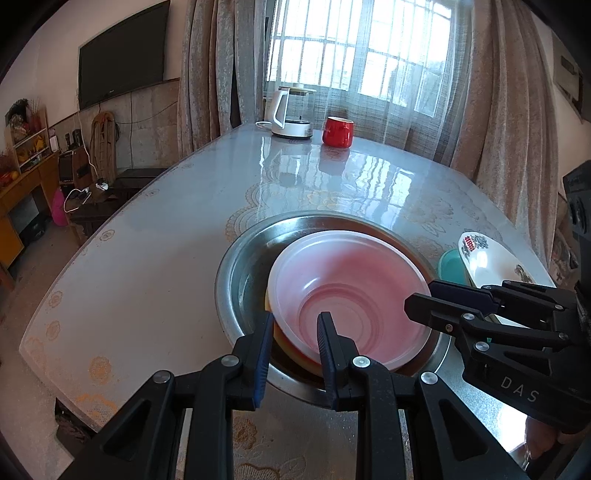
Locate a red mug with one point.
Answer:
[338, 131]

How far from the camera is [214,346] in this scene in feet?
0.528

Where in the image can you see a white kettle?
(290, 115)

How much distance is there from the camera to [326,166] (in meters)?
0.469

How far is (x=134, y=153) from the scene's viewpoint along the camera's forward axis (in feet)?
3.894

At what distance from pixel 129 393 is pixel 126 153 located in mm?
1742

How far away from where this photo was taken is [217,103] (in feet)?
2.728

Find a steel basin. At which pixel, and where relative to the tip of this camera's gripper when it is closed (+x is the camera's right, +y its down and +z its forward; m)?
(243, 273), offset (-0.037, -0.023, 0.036)

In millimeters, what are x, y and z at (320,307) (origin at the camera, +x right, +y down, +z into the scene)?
(22, 40, 184)

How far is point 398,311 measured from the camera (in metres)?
0.161

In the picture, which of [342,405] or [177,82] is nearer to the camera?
[342,405]

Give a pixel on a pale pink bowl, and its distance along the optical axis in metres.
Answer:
(351, 292), 0.190 metres

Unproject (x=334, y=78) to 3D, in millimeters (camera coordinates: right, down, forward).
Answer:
(211, -940, 902)

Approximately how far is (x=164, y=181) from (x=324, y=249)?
0.352 m

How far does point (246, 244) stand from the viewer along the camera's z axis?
17.4cm

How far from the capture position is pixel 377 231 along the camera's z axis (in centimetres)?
20.8

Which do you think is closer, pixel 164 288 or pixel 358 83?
pixel 164 288

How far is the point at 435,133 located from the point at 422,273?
1.167 metres

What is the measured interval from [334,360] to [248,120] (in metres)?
1.130

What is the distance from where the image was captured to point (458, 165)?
84.9 cm

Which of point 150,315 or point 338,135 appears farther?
point 338,135
